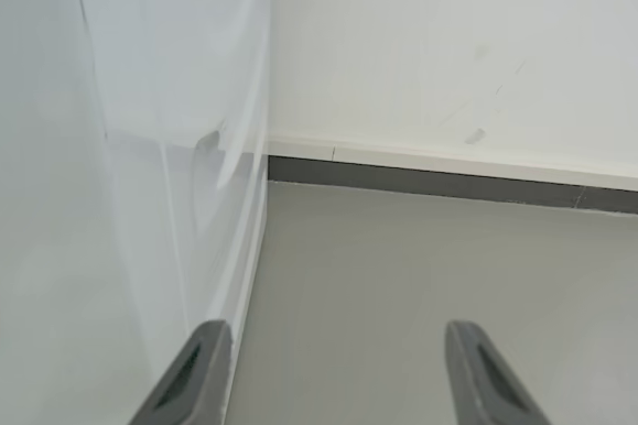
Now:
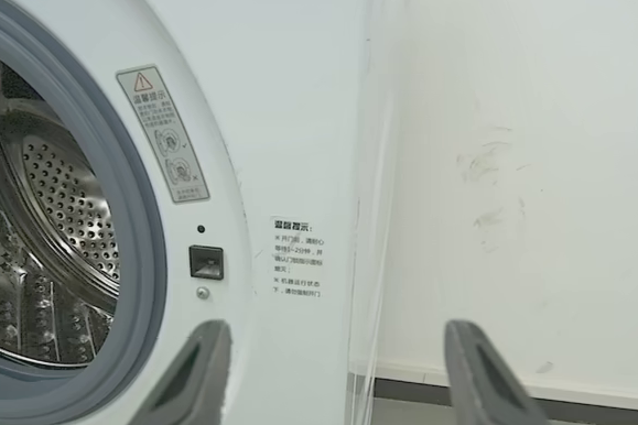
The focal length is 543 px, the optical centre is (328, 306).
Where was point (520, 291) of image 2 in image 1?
[451, 30]
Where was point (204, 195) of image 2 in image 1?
out of view
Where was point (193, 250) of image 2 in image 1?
out of view
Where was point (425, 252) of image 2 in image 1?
out of view
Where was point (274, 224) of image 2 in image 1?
out of view
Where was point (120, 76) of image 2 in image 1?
out of view
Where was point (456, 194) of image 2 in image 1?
out of view
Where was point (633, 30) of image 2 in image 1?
out of view
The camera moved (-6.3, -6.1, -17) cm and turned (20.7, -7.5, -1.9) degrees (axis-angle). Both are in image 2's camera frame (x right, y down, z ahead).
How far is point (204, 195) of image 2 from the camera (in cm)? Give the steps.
Match in image 1: out of view, so can't triangulate
Depth: about 33.9 cm
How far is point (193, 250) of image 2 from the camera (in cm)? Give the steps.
Match in image 1: out of view, so can't triangulate
Depth: about 35.4 cm
